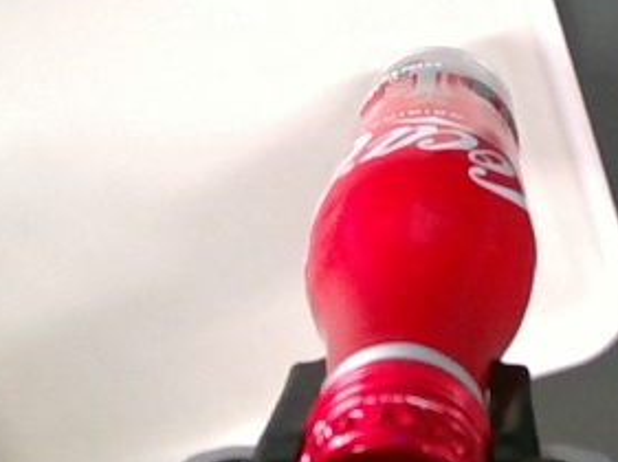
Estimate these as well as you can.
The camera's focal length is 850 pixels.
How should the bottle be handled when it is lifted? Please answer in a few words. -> Grip firmly and keep it steady.
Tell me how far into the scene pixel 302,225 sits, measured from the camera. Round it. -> Its depth is about 0.34 metres.
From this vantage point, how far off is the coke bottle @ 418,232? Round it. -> Around 0.16 metres.
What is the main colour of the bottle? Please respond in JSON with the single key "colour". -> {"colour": "red"}
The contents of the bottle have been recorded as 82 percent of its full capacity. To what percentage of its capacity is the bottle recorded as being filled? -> The bottle is recorded as being filled to 82 percent of its capacity.
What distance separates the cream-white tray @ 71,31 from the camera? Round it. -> Somewhere near 0.33 metres.
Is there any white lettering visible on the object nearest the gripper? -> Yes, there is.
